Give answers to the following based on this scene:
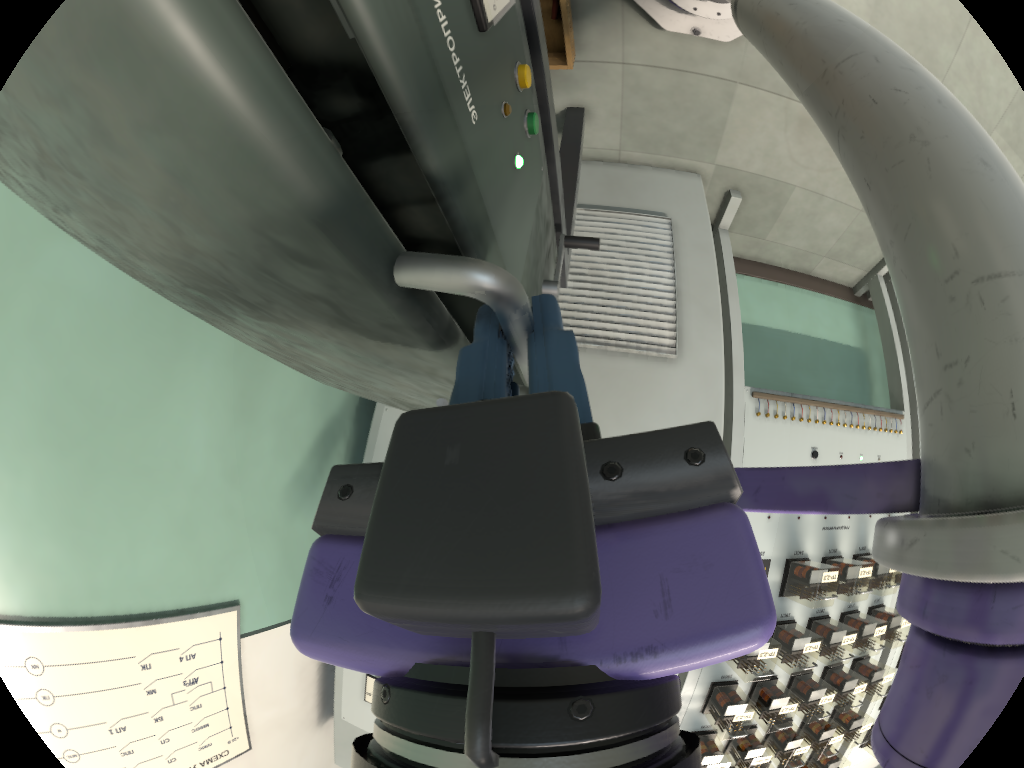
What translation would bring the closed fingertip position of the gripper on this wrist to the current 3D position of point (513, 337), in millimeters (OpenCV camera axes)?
(-4, 10, -30)

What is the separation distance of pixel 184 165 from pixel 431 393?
0.242m

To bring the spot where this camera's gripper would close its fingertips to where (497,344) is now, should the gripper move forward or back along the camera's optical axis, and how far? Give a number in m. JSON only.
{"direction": "back", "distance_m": 0.031}

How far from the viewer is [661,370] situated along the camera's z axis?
722mm

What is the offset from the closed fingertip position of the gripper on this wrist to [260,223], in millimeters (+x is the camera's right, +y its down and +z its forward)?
(-78, -21, -78)

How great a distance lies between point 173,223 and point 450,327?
13.4 cm

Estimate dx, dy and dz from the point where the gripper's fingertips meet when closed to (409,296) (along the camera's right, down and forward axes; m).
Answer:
(-0.040, -0.005, -0.037)

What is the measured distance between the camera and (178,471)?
0.390 meters

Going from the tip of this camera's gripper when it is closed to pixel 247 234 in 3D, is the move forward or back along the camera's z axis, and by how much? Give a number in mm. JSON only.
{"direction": "back", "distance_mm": 70}

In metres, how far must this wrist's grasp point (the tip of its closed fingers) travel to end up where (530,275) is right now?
0.213

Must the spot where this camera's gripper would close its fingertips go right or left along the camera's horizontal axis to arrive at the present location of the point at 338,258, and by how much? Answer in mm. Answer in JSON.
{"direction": "left", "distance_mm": 55}

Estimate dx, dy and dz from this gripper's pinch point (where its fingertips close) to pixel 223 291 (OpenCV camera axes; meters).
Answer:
(-0.184, -0.031, 0.008)

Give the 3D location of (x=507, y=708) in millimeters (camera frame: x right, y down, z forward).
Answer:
(-1, 44, 34)

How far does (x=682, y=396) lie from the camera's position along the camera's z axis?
69.8 centimetres

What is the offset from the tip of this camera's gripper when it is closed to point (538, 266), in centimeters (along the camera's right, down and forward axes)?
(2.6, -10.8, 23.3)

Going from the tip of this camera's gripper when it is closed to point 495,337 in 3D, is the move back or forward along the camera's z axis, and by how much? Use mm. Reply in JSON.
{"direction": "back", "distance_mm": 28}

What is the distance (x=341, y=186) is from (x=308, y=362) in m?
0.342

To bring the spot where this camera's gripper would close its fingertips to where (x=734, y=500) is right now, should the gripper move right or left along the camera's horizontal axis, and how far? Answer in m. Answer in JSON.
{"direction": "right", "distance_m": 0.039}

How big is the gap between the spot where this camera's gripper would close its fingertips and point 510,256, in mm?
130

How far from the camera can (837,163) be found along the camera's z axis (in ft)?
1.945
